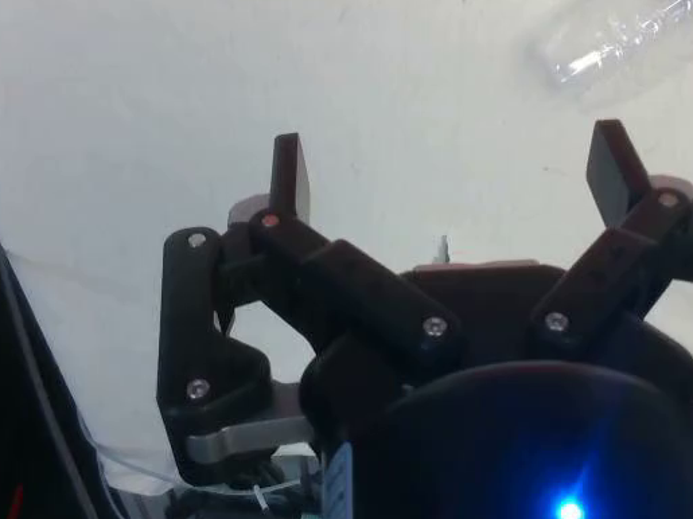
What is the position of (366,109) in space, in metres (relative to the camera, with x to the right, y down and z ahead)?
(0.015, -0.112, 0.609)

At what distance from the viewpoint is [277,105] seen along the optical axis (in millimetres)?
606

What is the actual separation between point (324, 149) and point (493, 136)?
130 mm

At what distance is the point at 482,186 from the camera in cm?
65.8

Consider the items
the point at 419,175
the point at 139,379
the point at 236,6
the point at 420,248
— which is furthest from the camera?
the point at 139,379

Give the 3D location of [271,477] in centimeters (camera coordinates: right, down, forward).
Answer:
(-8.3, 24.1, 90.1)

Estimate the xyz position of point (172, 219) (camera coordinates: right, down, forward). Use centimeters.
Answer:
(-14.4, -3.3, 67.7)

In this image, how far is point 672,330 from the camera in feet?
2.55

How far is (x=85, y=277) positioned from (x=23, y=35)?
0.749 feet

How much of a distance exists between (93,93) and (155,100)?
4.4 cm

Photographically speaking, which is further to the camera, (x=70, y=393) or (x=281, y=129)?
(x=70, y=393)

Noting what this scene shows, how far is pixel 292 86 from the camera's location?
0.59 m

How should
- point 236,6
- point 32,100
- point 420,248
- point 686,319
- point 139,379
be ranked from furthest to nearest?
point 139,379
point 686,319
point 420,248
point 32,100
point 236,6

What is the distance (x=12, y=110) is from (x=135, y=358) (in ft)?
0.92

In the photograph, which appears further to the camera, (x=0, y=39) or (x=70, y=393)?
(x=70, y=393)

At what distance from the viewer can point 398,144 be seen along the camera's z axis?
24.83 inches

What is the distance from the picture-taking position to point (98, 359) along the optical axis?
0.79m

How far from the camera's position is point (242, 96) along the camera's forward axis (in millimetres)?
600

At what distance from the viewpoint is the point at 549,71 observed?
59.2 cm

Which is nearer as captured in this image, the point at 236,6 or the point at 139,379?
the point at 236,6

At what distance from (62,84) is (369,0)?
8.94 inches

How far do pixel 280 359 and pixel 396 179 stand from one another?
0.24 metres

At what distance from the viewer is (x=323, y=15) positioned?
55.9 cm
